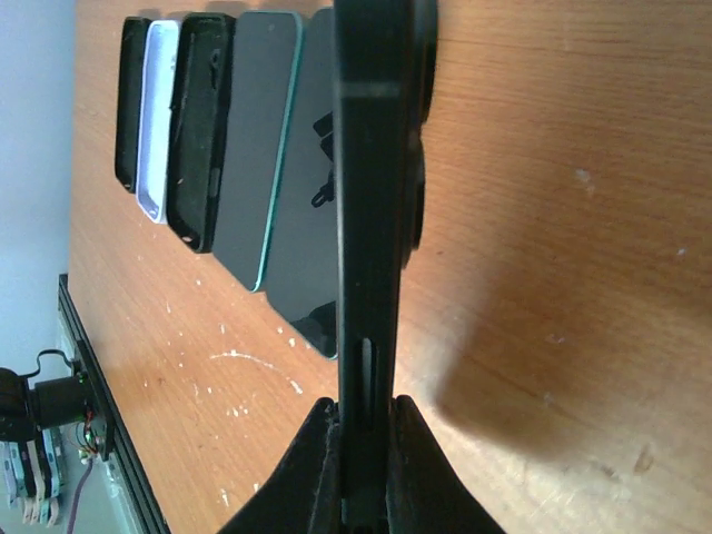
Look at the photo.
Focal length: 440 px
1. Check which of the surface at (327, 365) and the surface at (534, 215) is farther from the camera.
The surface at (327, 365), I'd say.
2. Check which of the surface at (126, 508) and the surface at (470, 389) is farther from the camera.
The surface at (126, 508), I'd say.
3. Check which of the surface at (680, 401) and the surface at (464, 144) is farther from the camera.
The surface at (464, 144), I'd say.
4. The surface at (468, 25) is how far from the camera? (Unit: cm)
Maybe 14.5 centimetres.
5. how far between the surface at (534, 215) and the surface at (327, 365)
(Unit: cm)
About 12.3 centimetres apart.
